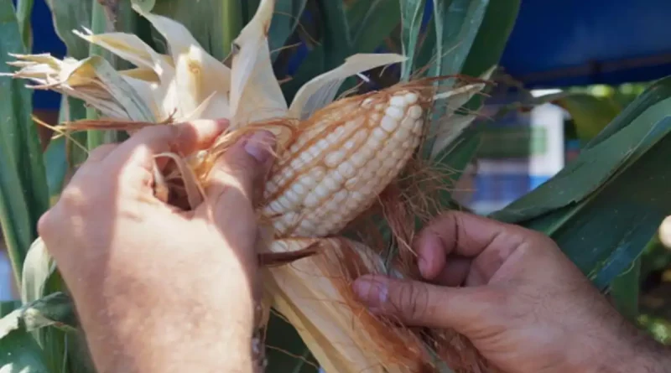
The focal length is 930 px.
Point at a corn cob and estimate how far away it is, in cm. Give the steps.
Pixel: (344, 161)
Edge pixels: (273, 226), (428, 87)
Size in pixels = √((428 - 273)² + (226 - 87)²) = 208 px
Real size ≈ 10.5 cm
Depth = focal length × real size / size in pixels = 930 × 10.5 / 208 = 46.9 cm
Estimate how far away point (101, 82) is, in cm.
48.2
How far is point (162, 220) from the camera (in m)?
0.428
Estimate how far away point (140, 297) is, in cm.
41.6
